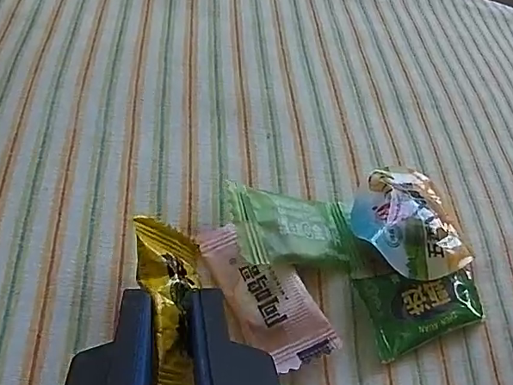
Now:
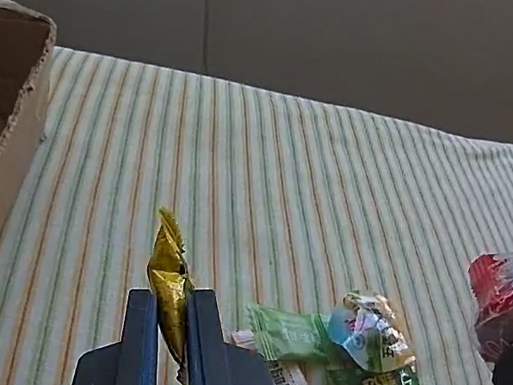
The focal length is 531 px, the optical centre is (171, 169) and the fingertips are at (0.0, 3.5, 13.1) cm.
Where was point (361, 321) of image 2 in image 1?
[396, 208]
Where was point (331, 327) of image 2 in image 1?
[354, 218]
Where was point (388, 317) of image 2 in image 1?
[432, 203]
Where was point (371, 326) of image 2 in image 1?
[409, 215]
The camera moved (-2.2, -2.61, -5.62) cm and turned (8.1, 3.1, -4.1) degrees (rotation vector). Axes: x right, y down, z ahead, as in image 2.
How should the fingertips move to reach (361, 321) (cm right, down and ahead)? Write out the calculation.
In image 1: (396, 208)
Lens distortion: too large to triangulate
Estimated depth ≈ 19.6 cm
Right of the camera ≈ 7.6 cm
Down from the camera ≈ 6.1 cm
From the fingertips = (right, down, depth) - fingertips = (7.6, 6.1, 19.6) - (0.0, 3.5, 13.1) = (7.6, 2.6, 6.5) cm
Between the fingers? no
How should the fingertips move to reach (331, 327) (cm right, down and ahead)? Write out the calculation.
In image 1: (354, 218)
Lens distortion: too large to triangulate
Estimated depth ≈ 20.2 cm
Right of the camera ≈ 6.5 cm
Down from the camera ≈ 6.4 cm
From the fingertips = (right, down, depth) - fingertips = (6.5, 6.4, 20.2) - (0.0, 3.5, 13.1) = (6.5, 2.9, 7.1) cm
Between the fingers? no
